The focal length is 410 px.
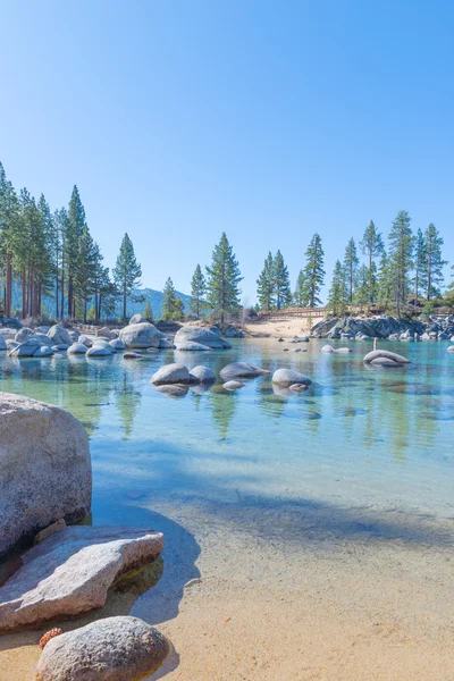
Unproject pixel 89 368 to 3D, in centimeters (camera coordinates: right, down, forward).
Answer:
(-588, 118, 1756)

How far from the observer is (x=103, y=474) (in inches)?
212

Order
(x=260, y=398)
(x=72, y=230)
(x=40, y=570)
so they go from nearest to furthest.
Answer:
(x=40, y=570) → (x=260, y=398) → (x=72, y=230)

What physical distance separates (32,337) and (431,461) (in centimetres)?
2581

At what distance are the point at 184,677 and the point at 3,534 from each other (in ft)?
6.18

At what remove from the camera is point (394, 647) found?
2.42 m

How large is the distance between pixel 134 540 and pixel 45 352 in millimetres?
21782

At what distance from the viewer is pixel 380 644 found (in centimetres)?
245

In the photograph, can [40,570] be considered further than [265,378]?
No

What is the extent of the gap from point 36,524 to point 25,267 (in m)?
44.0

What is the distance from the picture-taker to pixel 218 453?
21.1 ft

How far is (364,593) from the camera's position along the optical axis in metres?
2.98

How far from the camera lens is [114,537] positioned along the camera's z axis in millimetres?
3252

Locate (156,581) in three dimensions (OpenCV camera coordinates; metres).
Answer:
(-0.53, 1.80, 3.07)

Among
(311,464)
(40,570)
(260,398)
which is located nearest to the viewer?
(40,570)

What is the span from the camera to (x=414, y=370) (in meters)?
17.9

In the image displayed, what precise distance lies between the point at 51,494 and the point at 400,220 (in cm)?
6955

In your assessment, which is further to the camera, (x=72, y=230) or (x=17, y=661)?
(x=72, y=230)

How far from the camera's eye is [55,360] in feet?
66.9

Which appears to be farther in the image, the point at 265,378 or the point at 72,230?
the point at 72,230

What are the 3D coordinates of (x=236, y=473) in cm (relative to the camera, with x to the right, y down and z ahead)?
(13, 180, 555)

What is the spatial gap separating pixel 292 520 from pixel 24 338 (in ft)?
91.2

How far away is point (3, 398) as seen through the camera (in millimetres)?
3734
